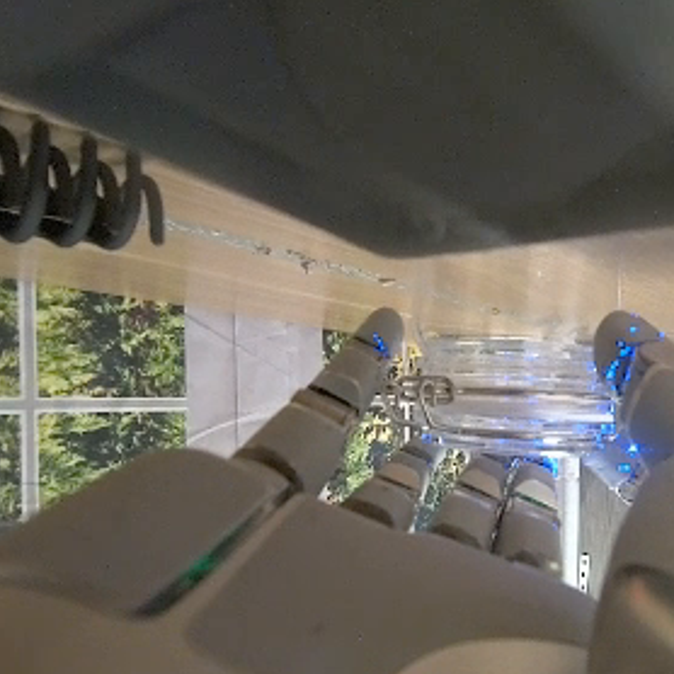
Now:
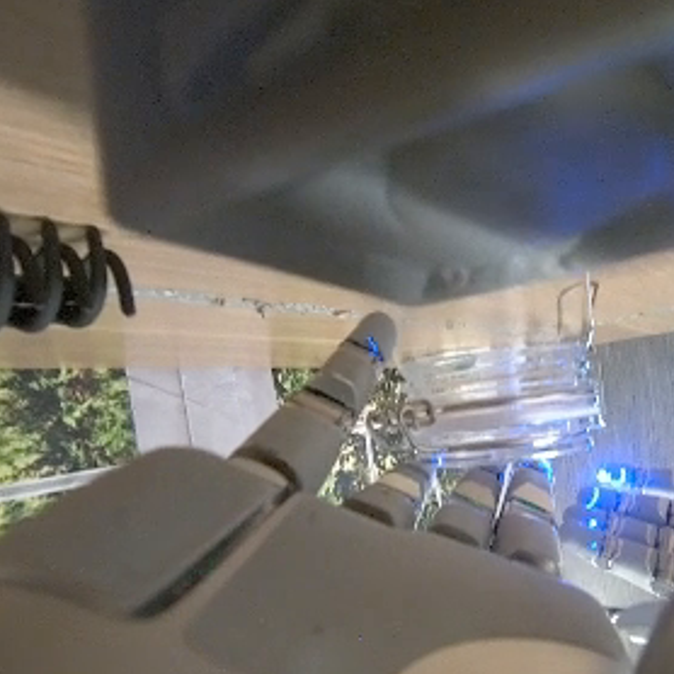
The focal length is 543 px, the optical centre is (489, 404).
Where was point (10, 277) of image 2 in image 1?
[45, 188]
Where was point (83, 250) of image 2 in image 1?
[122, 174]
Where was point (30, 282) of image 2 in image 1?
[66, 197]
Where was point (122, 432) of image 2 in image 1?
[173, 367]
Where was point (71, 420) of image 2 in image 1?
[127, 347]
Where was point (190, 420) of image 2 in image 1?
[238, 367]
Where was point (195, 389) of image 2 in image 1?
[247, 337]
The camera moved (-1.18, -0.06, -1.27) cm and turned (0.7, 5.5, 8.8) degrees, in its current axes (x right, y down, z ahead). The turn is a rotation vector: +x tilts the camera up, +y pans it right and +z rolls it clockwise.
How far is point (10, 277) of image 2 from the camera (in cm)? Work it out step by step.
Match in image 1: (45, 188)
Lens distortion: small, but non-square pixels can throw off triangulation
Depth: about 15.6 cm
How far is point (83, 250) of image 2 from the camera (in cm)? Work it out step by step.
Match in image 1: (122, 174)
Lens distortion: small, but non-square pixels can throw off triangulation
Depth: about 17.5 cm
